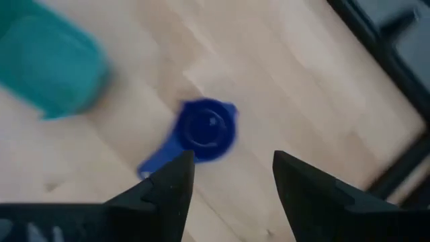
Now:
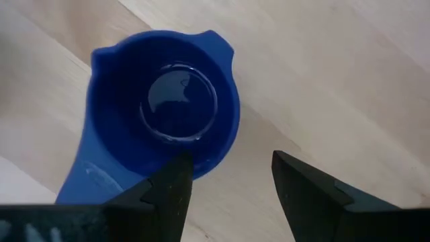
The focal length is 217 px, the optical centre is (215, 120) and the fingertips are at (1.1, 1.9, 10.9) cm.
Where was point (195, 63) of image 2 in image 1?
[217, 111]
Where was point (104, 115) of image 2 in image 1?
[178, 129]
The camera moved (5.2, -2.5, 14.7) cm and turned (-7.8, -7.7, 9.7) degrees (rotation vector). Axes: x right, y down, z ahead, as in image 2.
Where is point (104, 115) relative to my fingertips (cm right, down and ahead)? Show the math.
Match in image 1: (178, 129)
Lens distortion: small
Without the rotation = (178, 129) rotated by (7.8, 7.7, -9.7) degrees = (207, 103)
Disparity in x = 207 − 104 = 103 px
Pixels from centre = 207 − 215 = -8 px
Depth = (focal length × move right − pixels from centre × move ahead) / disparity = (217 × 5.2 − (-8) × 14.7) / 103 = (1128.4 − (-117.6)) / 103 = 1246 / 103 = 12.1 cm
Right of the camera = (x − centre x) × depth / focal length = (104 − 215) × 12.1 / 217 = -6.2 cm
Down from the camera = (y − centre y) × depth / focal length = (115 − 120) × 12.1 / 217 = -0.3 cm
From the fingertips = (right, down, depth) − fingertips = (-6.2, -0.3, 12.1) − (1.1, 1.9, 10.9) = (-7.3, -2.2, 1.2) cm
Between the fingers? no
